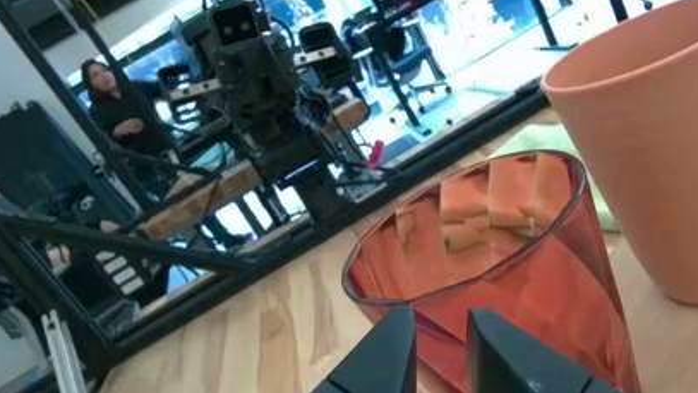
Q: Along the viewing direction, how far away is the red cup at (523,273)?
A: 15.4cm
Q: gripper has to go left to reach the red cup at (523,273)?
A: nope
